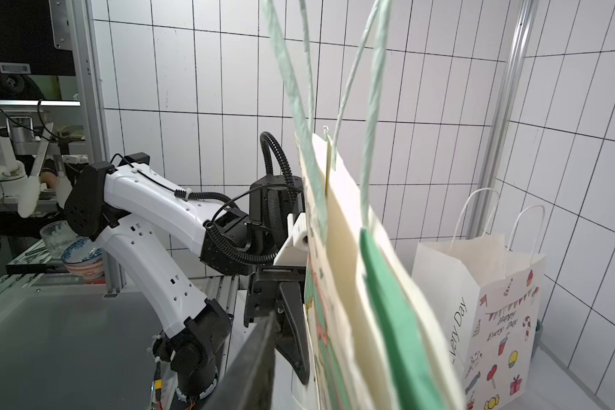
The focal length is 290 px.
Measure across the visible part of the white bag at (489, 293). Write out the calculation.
Physical span ≈ 27.2 cm
Endpoints: (468, 240), (523, 380)
Span in the image = √((523 − 468)² + (380 − 240)²) = 150 px
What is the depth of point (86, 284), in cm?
71.9
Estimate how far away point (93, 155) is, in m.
0.61
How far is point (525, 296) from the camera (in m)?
0.49
